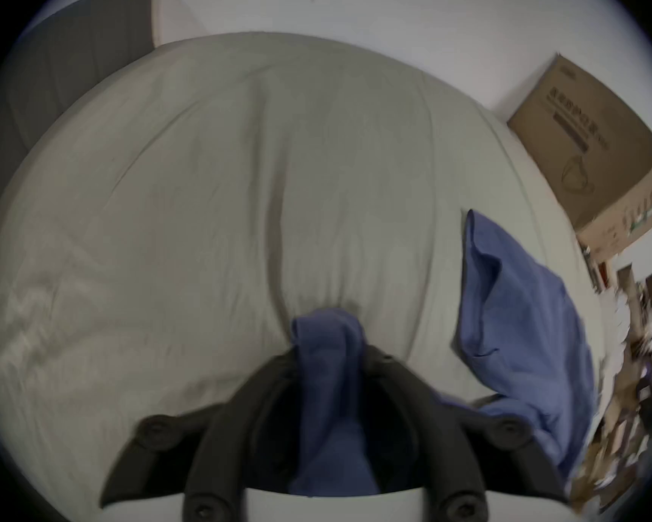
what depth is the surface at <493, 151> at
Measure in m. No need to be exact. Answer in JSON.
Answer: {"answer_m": 0.30}
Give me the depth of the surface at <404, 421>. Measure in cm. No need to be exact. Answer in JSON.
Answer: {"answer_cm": 5}
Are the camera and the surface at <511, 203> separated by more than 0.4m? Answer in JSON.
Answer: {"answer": false}
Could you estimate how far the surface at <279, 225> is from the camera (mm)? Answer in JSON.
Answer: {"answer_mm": 130}
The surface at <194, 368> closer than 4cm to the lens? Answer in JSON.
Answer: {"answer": false}
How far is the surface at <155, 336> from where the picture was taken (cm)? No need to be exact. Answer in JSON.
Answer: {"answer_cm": 9}
